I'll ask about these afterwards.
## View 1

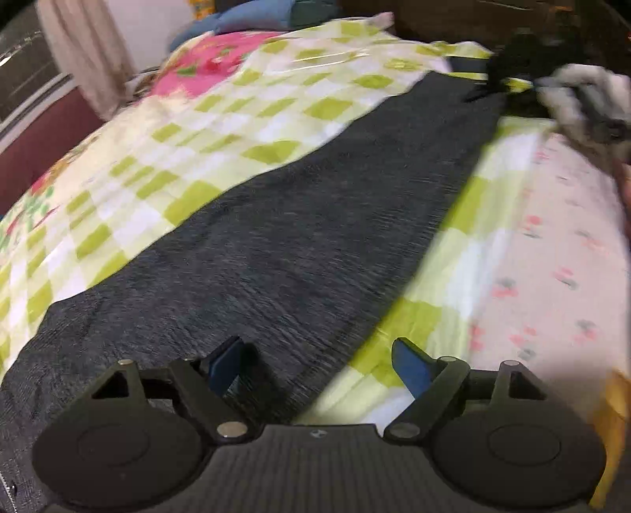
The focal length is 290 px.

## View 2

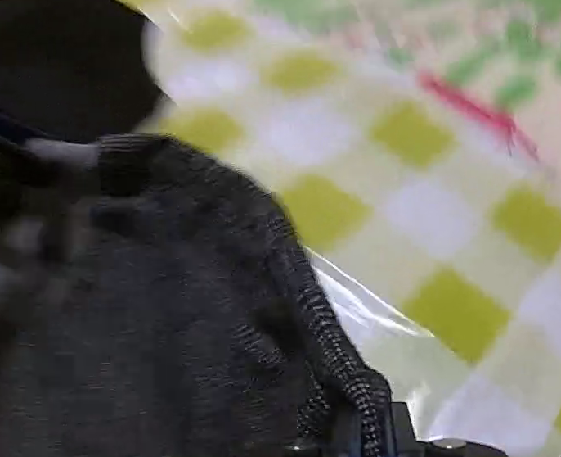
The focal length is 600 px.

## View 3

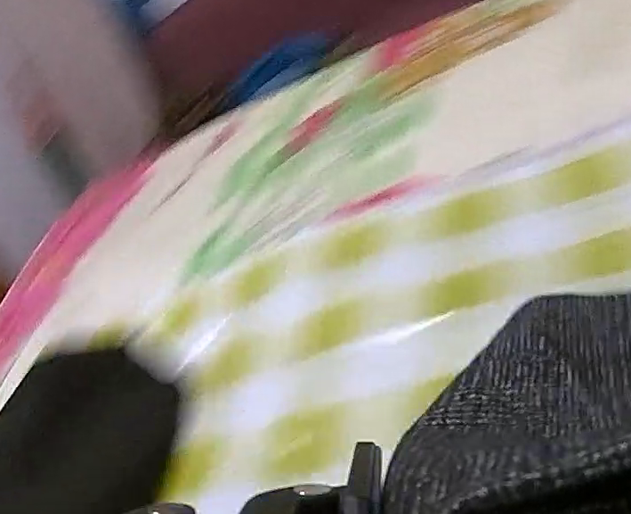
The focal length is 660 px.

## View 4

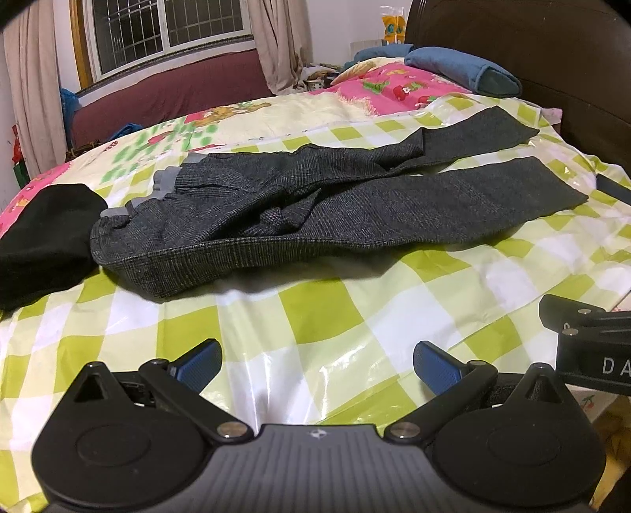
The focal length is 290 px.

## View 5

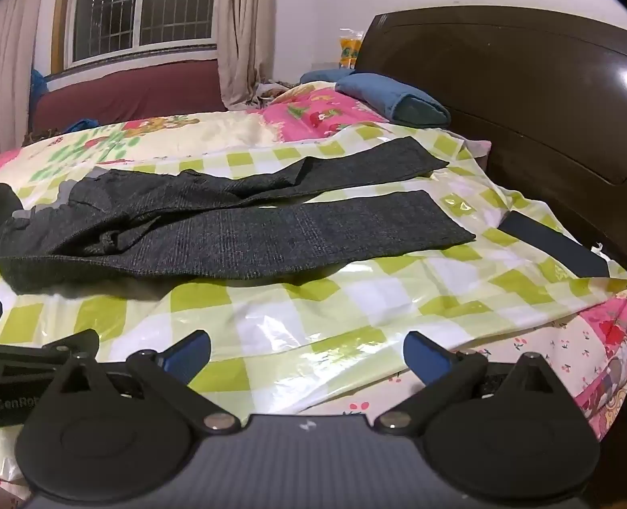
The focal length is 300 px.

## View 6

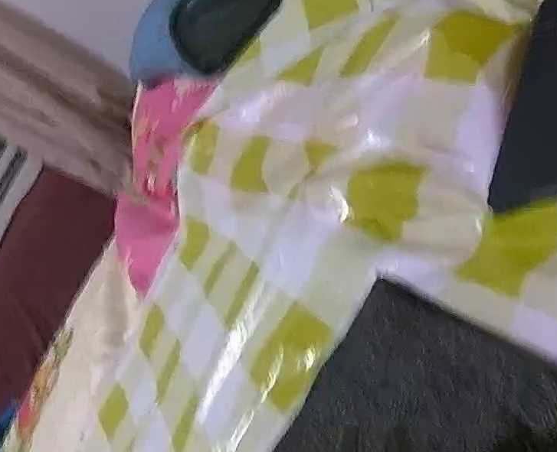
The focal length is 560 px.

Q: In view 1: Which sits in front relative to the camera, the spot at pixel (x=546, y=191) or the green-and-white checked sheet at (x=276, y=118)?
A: It's the spot at pixel (x=546, y=191).
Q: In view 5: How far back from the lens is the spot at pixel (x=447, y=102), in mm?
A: 799 mm from the camera.
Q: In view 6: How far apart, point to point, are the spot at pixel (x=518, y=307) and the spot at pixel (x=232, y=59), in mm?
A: It's about 472 mm.
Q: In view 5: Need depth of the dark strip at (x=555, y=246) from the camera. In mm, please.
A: Somewhere near 390 mm.
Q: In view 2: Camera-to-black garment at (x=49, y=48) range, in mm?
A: It's about 385 mm away.
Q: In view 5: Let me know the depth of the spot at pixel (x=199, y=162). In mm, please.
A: Close to 603 mm.
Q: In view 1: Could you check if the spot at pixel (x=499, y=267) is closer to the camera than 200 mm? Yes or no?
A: Yes
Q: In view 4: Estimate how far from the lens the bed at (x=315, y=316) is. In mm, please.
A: 217 mm, roughly.
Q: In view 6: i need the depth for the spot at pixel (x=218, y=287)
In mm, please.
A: Its depth is about 497 mm.
